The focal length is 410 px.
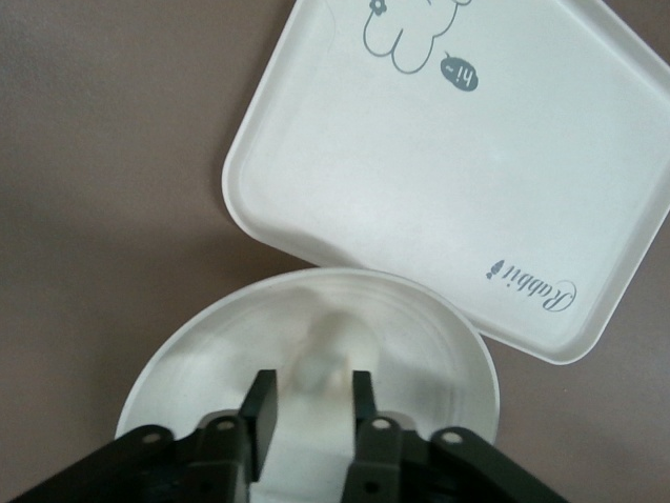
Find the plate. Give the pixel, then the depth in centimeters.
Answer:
[208, 346], 18.9 centimeters

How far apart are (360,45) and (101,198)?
0.16 metres

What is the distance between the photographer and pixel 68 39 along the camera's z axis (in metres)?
0.19

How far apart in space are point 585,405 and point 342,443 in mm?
253

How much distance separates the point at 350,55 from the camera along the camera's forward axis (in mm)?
224

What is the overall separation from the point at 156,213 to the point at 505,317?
0.793 ft

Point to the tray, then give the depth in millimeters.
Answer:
(450, 178), 255 millimeters

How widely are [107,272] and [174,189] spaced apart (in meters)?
0.06

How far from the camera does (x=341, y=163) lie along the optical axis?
235 millimetres

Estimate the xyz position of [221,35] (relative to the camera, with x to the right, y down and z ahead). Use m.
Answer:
(-0.058, -0.111, 0.209)

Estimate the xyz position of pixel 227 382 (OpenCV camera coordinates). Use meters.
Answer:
(-0.053, 0.065, 0.203)

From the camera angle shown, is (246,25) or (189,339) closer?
(189,339)

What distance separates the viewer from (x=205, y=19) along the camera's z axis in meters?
0.20

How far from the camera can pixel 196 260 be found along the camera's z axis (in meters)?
0.23

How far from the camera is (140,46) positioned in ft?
0.66

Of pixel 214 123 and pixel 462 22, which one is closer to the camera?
pixel 214 123

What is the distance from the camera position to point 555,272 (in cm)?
29.8

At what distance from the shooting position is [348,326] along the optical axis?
21.2 cm

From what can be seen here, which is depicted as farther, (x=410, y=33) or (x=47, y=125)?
(x=410, y=33)

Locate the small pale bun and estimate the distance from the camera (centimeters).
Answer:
(326, 362), 20.9 centimeters
